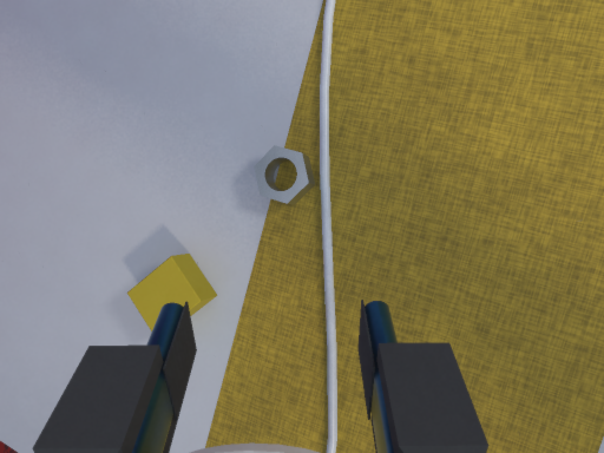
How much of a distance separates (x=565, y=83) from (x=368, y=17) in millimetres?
119

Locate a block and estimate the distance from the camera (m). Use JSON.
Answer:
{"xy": [171, 288], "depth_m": 0.288}

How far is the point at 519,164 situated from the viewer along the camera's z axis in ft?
0.837

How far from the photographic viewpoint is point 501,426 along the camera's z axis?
10.19 inches

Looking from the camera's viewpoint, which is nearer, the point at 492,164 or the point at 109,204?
the point at 492,164

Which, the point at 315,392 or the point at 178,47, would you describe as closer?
the point at 315,392

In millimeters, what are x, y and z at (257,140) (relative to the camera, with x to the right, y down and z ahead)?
(-29, -57, 298)

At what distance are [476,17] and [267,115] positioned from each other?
0.137m

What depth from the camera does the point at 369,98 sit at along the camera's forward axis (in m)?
0.277

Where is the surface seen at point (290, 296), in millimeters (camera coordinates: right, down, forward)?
(-7, 46, 292)

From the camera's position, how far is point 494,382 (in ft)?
0.852

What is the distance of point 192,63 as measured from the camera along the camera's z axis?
31.0 cm

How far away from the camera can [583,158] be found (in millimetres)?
247

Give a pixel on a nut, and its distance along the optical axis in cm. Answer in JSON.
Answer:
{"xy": [269, 171], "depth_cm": 28.5}

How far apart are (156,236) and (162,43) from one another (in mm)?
136

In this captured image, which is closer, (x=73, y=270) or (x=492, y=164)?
(x=492, y=164)

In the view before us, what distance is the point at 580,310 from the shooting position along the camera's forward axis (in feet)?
0.812

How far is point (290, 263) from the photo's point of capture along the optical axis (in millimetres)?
292

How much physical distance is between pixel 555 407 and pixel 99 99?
1.175ft
